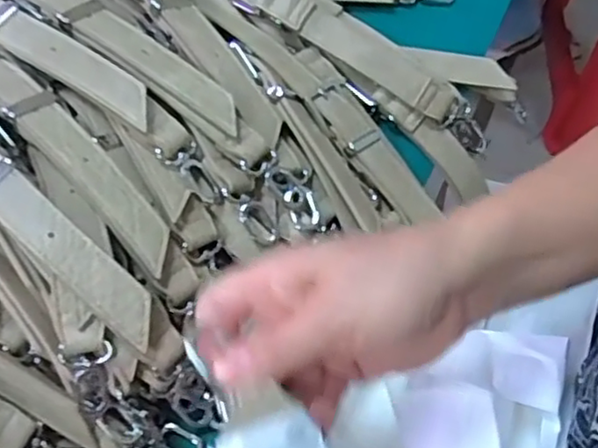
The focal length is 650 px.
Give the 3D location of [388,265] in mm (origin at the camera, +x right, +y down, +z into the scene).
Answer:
(36, 16, 251)

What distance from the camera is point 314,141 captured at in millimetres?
424

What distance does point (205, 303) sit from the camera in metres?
0.28

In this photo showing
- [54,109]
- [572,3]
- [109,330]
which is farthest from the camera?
[572,3]

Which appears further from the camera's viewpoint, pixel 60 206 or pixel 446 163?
pixel 446 163

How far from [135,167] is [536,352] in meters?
0.26

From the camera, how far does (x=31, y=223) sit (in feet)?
1.14

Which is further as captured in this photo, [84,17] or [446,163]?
[446,163]

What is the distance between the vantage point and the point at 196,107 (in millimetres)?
395

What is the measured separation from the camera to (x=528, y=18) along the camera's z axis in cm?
123.0

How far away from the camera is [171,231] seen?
37.7 cm

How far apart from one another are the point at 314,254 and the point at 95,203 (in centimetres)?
14.7

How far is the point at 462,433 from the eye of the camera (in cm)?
36.0

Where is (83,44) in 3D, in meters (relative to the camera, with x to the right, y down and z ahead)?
(-0.120, -0.101, 0.402)

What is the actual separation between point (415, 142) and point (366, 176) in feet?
0.19

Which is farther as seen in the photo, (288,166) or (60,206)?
(288,166)

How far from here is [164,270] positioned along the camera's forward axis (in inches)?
14.43

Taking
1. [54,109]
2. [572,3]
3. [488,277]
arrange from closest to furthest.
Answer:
[488,277] → [54,109] → [572,3]

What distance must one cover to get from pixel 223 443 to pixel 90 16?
0.916 ft

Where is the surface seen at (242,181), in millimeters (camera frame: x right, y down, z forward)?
(-31, -24, 393)

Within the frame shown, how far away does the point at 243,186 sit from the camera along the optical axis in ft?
1.29

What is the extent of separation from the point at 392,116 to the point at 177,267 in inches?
7.45

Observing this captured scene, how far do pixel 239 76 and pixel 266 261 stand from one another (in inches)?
7.13
